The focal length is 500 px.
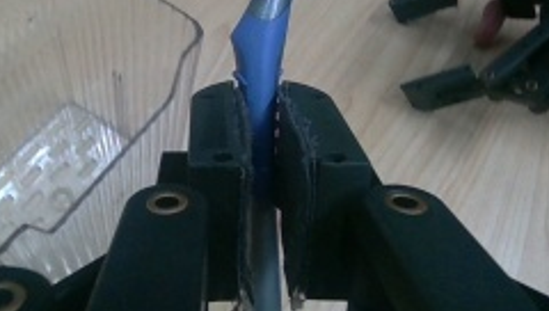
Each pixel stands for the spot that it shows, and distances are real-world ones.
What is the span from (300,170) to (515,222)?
24.2 cm

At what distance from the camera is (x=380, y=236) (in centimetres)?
7.0

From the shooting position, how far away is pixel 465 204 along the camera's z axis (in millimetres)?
290

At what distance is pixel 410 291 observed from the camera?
62mm

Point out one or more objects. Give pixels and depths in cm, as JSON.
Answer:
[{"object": "toothbrush", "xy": [259, 65], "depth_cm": 10.3}]

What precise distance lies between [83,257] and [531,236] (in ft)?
0.759

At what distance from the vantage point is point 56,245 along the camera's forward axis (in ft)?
0.522

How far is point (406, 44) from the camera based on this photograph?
346mm

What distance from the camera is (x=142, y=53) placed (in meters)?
0.207

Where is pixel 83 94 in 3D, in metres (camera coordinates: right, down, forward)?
(-0.105, -0.033, 0.260)

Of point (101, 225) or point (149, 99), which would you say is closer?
point (101, 225)

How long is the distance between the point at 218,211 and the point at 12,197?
0.200 metres

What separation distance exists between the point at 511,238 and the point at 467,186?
3.4 cm

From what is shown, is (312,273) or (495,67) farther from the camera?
(495,67)

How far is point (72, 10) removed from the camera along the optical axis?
0.207 metres

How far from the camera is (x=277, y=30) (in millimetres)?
104

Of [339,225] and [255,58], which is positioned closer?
[339,225]

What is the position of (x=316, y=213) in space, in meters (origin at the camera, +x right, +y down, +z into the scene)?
(0.006, 0.009, 0.081)
